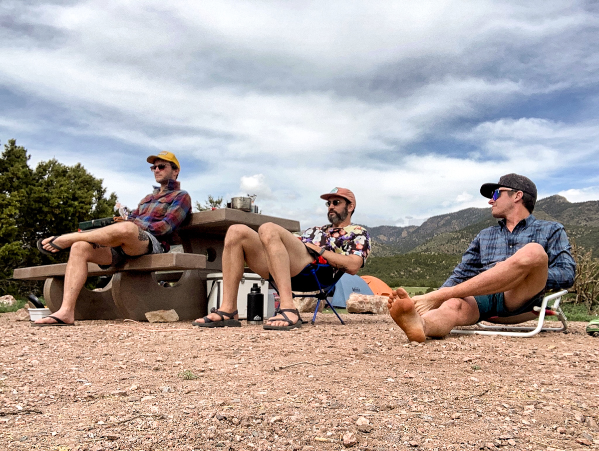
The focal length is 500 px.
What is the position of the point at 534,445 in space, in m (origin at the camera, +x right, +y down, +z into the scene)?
(0.69, 0.64, 1.48)

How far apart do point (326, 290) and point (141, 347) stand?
183 cm

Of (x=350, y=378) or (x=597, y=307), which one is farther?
(x=597, y=307)

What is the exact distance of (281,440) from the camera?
4.83ft

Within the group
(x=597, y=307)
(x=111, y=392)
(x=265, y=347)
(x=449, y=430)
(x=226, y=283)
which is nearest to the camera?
(x=449, y=430)

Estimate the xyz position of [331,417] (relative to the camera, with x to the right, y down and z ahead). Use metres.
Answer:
(0.10, 0.63, 1.64)

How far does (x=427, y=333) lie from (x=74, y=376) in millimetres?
1902

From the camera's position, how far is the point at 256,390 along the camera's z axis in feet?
6.35

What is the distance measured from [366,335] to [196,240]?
95.7 inches

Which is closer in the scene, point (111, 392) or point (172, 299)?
point (111, 392)

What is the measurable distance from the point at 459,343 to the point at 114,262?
9.77 feet

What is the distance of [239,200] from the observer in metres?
4.81

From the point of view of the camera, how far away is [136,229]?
423 cm

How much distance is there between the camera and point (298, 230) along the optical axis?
537cm

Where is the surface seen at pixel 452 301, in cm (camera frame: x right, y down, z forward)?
(95, 47, 312)

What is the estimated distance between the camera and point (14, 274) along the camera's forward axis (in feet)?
17.1

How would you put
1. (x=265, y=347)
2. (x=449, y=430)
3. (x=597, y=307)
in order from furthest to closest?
(x=597, y=307) → (x=265, y=347) → (x=449, y=430)

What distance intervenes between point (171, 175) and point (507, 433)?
409 cm

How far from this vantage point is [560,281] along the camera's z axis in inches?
121

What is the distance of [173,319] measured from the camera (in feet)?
15.2

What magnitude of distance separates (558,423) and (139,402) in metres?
1.44

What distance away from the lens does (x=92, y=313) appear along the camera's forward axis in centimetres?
527
